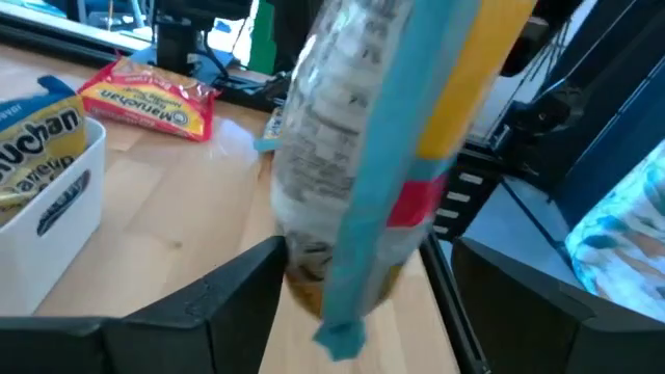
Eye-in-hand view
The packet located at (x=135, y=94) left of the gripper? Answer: Yes
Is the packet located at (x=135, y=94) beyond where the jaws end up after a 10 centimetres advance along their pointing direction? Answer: Yes
